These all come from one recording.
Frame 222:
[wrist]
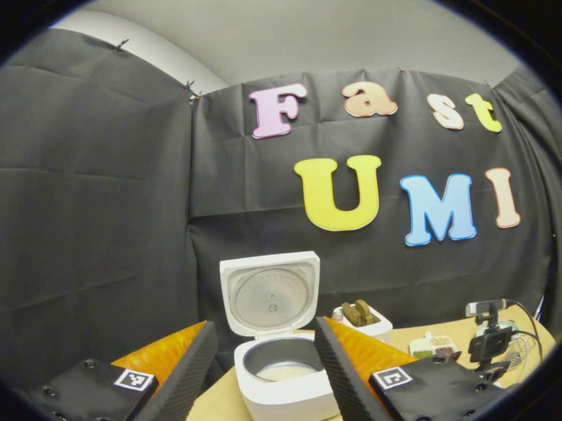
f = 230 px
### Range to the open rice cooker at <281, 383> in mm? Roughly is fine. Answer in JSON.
{"answer_mm": 315}

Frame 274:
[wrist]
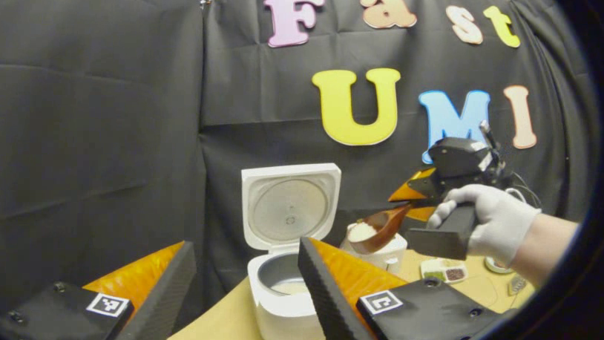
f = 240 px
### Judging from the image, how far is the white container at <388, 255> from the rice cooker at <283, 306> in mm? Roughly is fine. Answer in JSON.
{"answer_mm": 328}

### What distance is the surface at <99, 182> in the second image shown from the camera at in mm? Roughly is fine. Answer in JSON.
{"answer_mm": 500}

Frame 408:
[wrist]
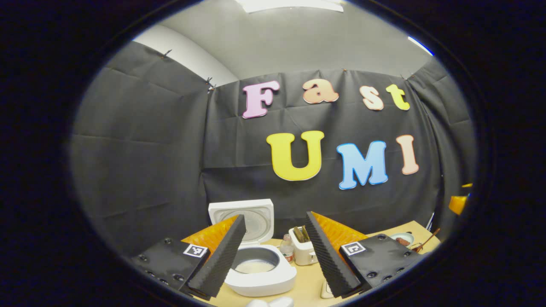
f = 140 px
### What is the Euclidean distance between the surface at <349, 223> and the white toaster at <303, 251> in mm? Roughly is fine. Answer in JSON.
{"answer_mm": 456}

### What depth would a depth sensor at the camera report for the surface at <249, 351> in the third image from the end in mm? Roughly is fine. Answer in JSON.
{"answer_mm": 456}

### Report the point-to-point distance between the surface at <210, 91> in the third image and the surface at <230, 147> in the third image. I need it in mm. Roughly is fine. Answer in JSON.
{"answer_mm": 703}

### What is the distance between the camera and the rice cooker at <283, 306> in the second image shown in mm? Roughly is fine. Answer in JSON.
{"answer_mm": 379}

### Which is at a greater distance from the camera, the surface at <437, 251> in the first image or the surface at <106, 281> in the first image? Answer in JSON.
{"answer": "surface at <437, 251> in the first image"}

